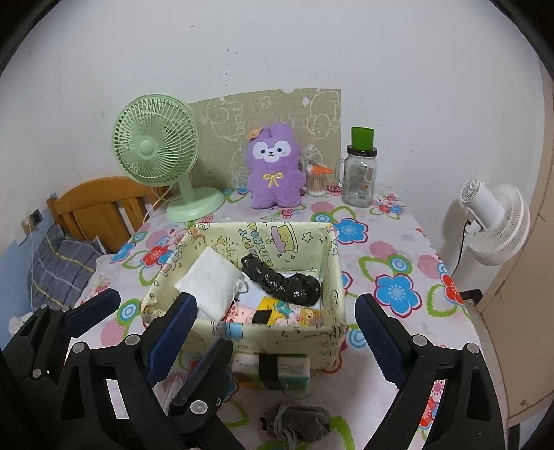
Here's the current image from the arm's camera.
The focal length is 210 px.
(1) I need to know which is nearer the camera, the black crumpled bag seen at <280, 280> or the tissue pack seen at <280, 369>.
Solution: The tissue pack
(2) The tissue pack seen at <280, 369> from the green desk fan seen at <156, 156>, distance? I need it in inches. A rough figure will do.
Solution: 17 in
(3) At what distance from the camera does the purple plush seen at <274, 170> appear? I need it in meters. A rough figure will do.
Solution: 0.47 m
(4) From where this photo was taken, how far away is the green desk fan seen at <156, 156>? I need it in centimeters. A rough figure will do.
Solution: 36 cm
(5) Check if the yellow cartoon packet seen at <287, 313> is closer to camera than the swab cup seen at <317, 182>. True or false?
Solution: True
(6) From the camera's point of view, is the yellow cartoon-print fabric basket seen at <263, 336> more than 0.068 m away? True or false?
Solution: True
